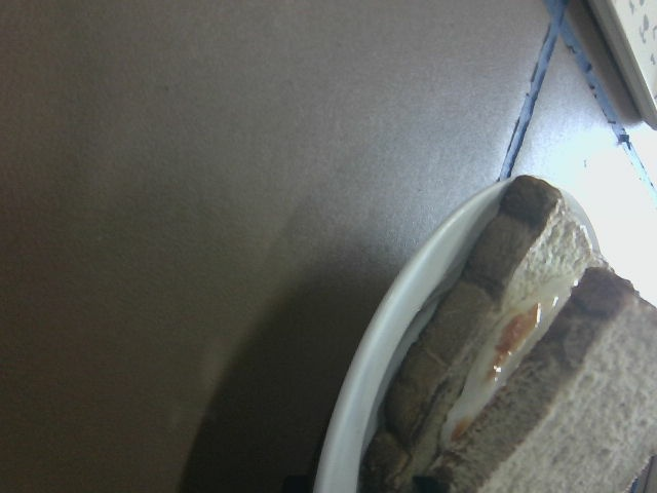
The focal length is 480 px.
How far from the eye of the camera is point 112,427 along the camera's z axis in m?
0.121

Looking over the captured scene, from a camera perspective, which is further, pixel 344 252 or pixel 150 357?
pixel 344 252

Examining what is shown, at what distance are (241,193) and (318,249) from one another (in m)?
0.034

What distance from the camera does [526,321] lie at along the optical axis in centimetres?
14.3

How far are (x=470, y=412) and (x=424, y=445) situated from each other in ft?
0.053

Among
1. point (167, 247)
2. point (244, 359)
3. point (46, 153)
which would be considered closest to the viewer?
point (46, 153)

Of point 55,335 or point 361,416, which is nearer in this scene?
point 55,335

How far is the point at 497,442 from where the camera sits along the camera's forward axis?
128mm

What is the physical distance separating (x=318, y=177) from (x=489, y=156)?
0.099m

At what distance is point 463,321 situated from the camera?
5.81 inches

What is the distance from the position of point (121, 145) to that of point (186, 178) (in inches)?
0.69

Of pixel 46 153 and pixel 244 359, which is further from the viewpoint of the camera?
pixel 244 359

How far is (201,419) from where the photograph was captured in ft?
0.451

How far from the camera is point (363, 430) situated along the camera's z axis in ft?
0.444

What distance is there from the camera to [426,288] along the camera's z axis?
0.146 metres

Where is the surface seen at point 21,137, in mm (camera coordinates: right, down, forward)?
(-65, -24, 100)

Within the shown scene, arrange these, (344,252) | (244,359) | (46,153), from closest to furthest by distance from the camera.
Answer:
(46,153), (244,359), (344,252)

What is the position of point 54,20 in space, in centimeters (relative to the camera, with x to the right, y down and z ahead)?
(-5.8, -4.9, 10.1)

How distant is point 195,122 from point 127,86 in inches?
0.71

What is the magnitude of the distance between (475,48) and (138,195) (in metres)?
0.151

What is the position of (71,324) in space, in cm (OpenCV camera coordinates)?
(-6.0, 1.7, 11.1)

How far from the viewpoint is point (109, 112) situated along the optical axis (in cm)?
11.0

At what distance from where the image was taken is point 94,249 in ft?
0.369
